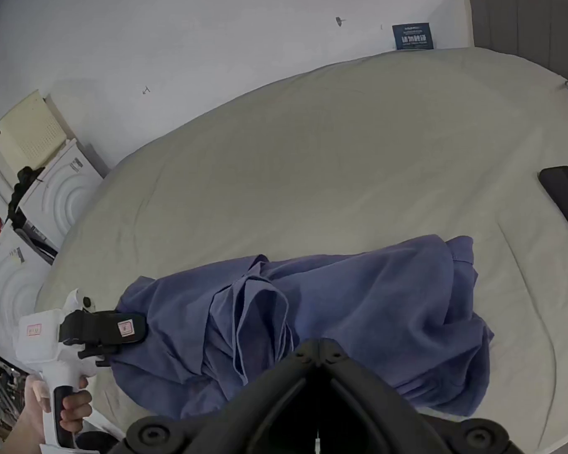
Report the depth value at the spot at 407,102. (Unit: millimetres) About 375 millimetres from the camera.
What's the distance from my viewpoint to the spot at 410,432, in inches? Approximately 1.5 inches.
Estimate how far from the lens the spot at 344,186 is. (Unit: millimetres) Roughly 291 millimetres.
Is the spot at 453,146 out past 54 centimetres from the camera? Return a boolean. false
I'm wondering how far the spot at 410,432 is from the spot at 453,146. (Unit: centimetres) Roughly 34.3 centimetres in a straight line.
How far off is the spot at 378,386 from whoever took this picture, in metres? The spot at 378,386 sits about 0.060 metres away.
